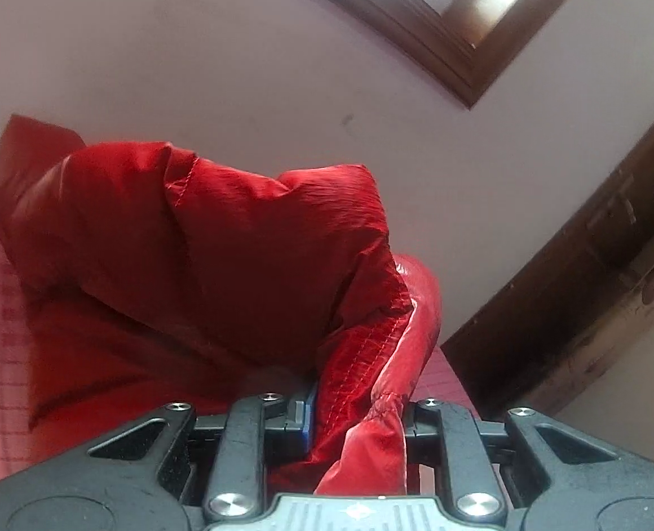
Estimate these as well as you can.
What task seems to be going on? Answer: Handling or folding a padded item
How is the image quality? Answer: Slightly hazy and soft, with uneven light
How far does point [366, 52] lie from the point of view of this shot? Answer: 44.4 cm
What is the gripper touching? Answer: It appears to be gripping a red, puffy, stitched fabric item.
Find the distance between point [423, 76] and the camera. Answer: 48.3 cm
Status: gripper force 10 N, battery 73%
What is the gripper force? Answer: The gripper force is 10 N.
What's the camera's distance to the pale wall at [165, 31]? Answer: 35.0 cm
